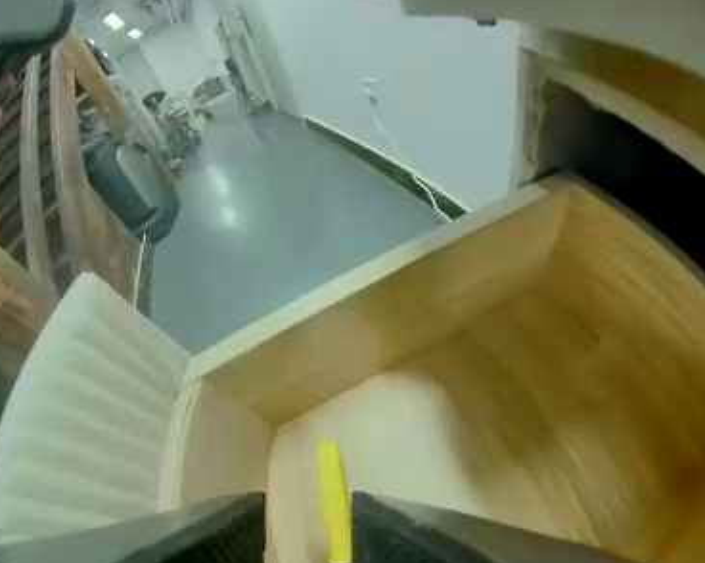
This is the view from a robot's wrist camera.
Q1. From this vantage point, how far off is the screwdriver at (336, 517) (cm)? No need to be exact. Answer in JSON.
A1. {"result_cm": 14}

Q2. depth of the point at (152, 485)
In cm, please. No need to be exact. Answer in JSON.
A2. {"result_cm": 9}

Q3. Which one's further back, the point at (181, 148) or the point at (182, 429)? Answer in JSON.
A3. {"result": "point at (181, 148)"}

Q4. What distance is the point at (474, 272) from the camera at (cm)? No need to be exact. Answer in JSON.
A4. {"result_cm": 19}

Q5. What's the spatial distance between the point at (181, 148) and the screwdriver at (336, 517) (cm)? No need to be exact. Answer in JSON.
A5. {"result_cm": 333}

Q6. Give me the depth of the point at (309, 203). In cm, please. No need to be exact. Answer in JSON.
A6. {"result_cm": 144}

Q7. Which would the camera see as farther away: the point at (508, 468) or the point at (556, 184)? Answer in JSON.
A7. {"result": "point at (556, 184)"}

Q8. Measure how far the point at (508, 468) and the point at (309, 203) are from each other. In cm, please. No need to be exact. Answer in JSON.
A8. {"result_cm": 141}

